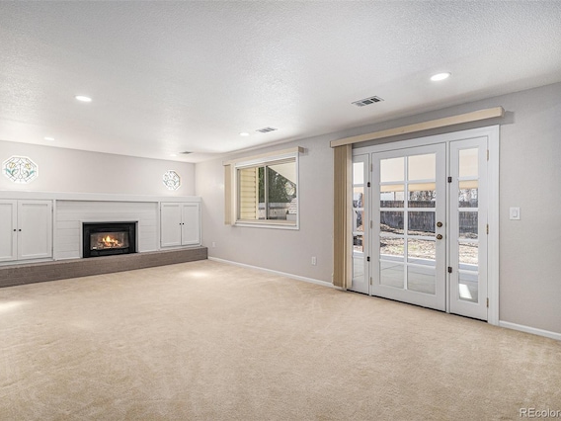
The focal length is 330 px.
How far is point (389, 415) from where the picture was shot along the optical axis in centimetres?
200

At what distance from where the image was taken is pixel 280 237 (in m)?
5.96

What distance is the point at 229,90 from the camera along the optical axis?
10.9 feet

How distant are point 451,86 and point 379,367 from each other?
2.72 m

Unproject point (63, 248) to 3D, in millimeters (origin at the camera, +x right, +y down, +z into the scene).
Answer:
(-3998, 701, 5830)

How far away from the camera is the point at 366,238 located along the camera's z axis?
4698 mm

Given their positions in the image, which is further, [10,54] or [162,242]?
[162,242]

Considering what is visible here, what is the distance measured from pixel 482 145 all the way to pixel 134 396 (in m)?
4.05

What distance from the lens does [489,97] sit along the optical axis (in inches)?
142

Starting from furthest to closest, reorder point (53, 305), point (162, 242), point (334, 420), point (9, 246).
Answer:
point (162, 242) > point (9, 246) > point (53, 305) > point (334, 420)

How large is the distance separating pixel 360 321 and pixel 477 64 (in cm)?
270

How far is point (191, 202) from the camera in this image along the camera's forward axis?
304 inches

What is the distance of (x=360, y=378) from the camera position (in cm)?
242

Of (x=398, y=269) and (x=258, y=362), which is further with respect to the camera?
(x=398, y=269)

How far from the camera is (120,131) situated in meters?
4.97

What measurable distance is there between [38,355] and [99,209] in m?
4.18

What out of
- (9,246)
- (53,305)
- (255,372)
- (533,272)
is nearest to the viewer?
(255,372)

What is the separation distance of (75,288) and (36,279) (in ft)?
3.03

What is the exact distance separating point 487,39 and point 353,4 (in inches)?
45.0

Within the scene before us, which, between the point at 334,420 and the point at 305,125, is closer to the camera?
the point at 334,420

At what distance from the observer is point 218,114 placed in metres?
4.12

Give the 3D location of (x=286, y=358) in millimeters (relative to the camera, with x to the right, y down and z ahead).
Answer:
(50, 1230, 2711)

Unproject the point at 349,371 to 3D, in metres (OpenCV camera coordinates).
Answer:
(0.52, 1.23, 2.51)
